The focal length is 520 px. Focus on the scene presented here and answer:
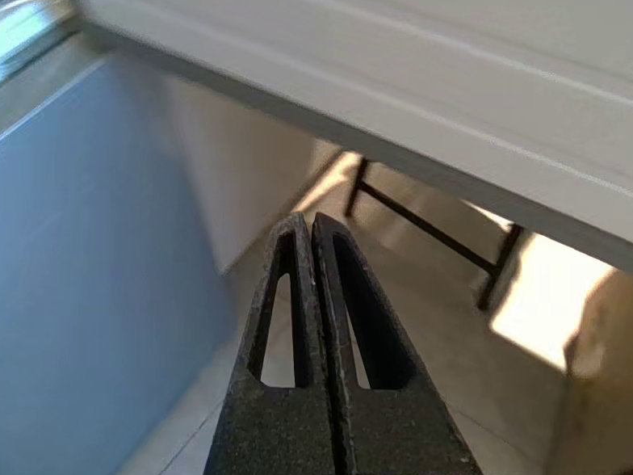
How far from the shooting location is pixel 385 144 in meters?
0.414

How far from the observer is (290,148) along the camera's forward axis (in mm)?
1122

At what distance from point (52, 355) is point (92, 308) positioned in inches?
3.06

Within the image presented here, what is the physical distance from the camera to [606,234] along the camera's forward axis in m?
0.359

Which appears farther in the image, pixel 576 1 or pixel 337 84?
pixel 337 84

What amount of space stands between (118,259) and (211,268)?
256 millimetres

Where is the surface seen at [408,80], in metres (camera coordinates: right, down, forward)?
(0.060, -0.104, 0.353)

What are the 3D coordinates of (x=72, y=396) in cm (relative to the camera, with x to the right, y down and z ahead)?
(-35.8, 23.2, 72.7)

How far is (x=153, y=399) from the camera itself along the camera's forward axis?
3.156 ft

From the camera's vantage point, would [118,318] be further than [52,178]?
Yes

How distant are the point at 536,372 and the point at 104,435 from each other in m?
0.930

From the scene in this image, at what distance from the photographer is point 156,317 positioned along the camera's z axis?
0.828 m

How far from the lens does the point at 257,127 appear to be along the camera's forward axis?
3.150 ft

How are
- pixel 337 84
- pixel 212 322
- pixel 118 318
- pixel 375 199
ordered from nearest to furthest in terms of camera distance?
pixel 337 84, pixel 118 318, pixel 212 322, pixel 375 199

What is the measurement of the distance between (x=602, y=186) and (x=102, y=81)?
1.481ft

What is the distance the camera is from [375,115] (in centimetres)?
39.1

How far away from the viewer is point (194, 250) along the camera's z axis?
2.730 ft

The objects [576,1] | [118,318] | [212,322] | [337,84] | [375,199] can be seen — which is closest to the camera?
[576,1]

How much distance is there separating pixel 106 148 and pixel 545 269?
3.822ft

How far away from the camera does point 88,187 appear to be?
1.860ft

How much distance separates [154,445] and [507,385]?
2.538 ft

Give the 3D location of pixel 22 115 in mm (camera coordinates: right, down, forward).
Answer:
(-273, -113, 460)
